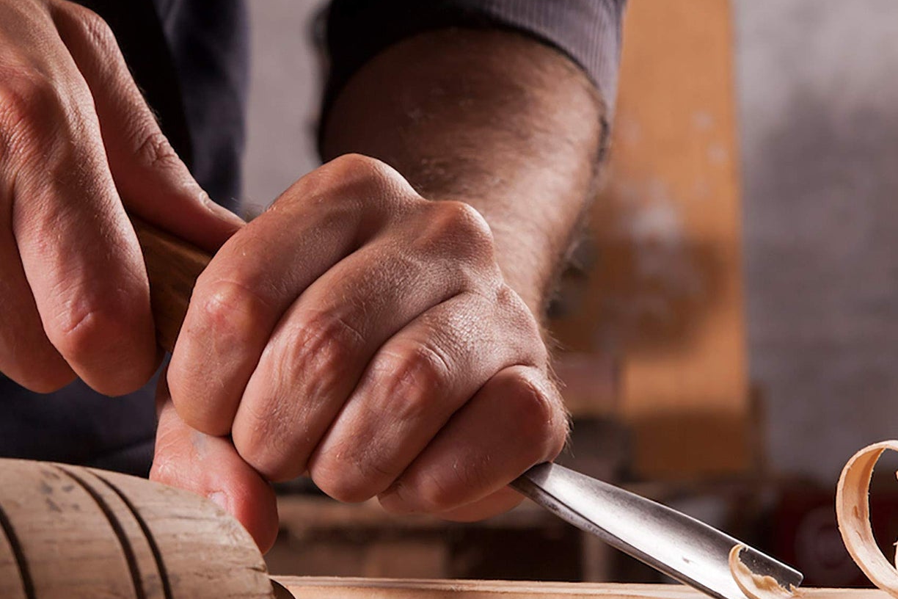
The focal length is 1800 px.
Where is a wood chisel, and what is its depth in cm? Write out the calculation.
Location: (541, 483)
Edges: (133, 223), (795, 583)
Apparent size = √((795 - 133)² + (583 - 223)²) = 754 px
Actual size ≈ 19.9 cm
Distance from the camera = focal length × actual size / apparent size = 1800 × 19.9 / 754 = 47.5 cm
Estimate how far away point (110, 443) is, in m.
0.656
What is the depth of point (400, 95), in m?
0.698
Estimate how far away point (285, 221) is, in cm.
46.8
